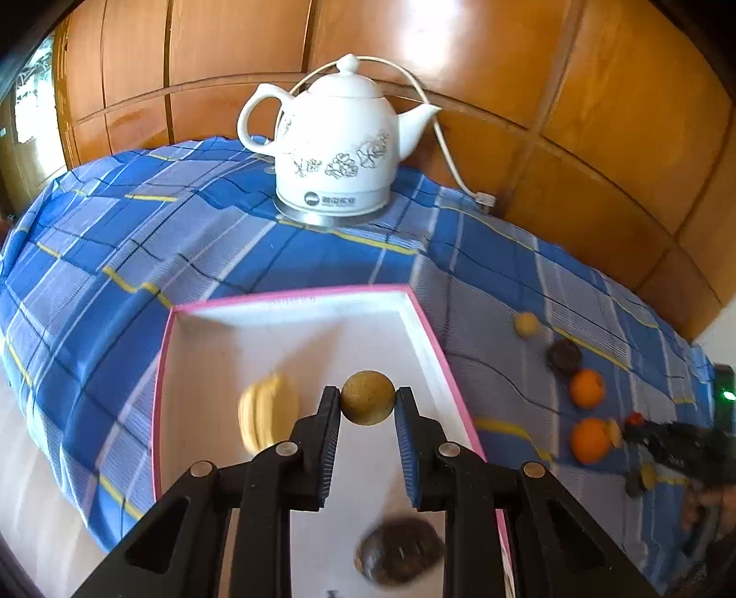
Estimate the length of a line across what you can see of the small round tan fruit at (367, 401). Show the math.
Physical span ≈ 2.3 cm
Edges: (366, 426), (369, 370)
Span in the image = √((369 − 366)² + (426 − 370)²) = 56 px
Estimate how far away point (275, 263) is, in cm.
25.7
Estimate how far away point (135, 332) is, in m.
0.172
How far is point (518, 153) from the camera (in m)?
0.342
